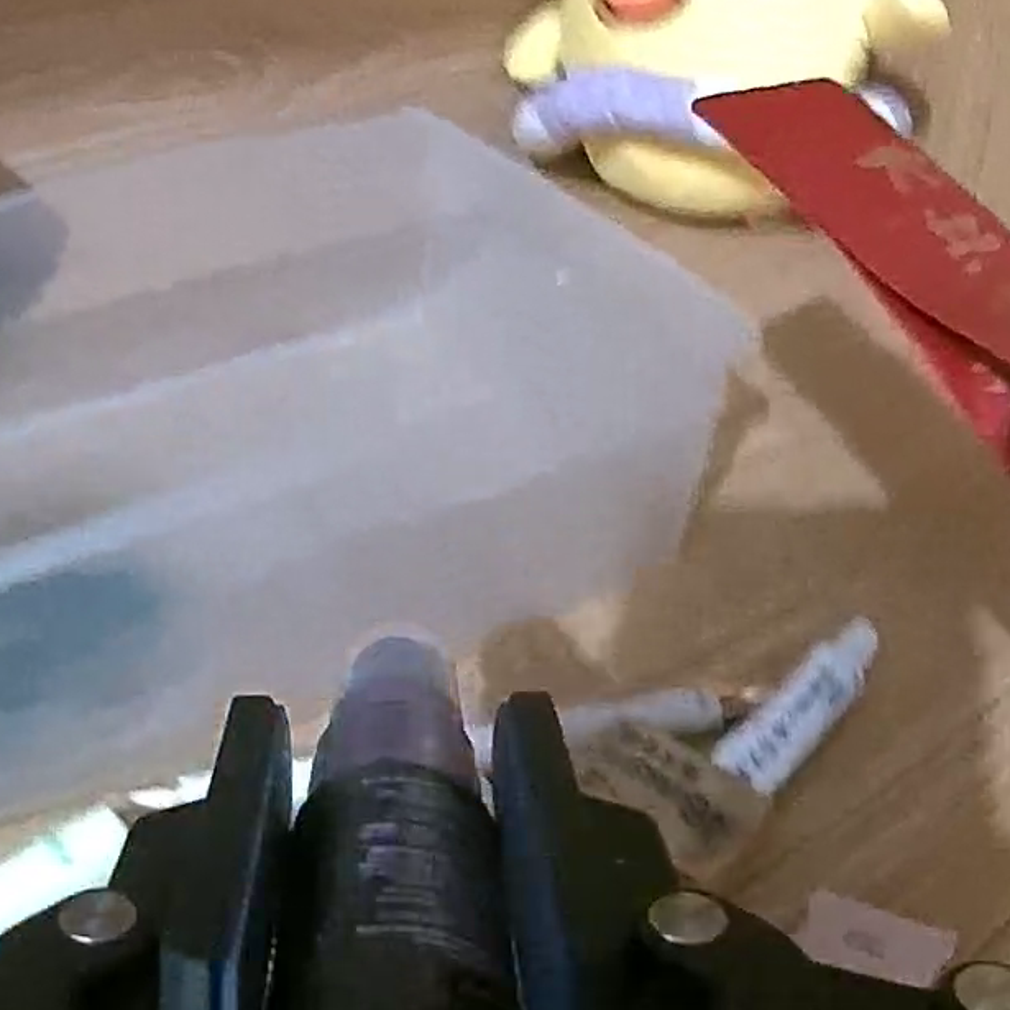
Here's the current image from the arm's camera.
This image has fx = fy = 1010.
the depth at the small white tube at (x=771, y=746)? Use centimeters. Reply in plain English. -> Roughly 20.5 centimetres from the viewpoint.
